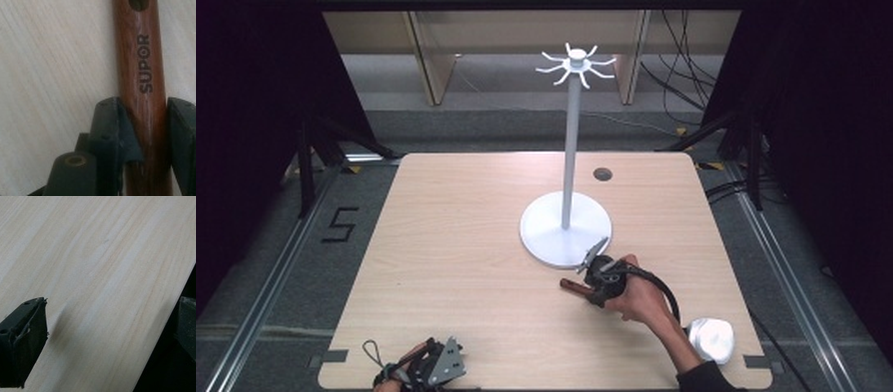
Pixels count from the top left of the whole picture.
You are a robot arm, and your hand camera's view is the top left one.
Prompt: What is the Euclidean distance between the wooden handle at x=141, y=52 and the point at x=11, y=189? Give it in centimeters. No need to be exact.
Response: 8cm

Prompt: How far is the wooden handle at x=141, y=52 from me, looking through this camera? Give it in centimeters. No need to be exact.
Response: 8cm

Prompt: the camera and the point at x=147, y=177 less than 5cm apart? Reply YES or NO.
Response: NO

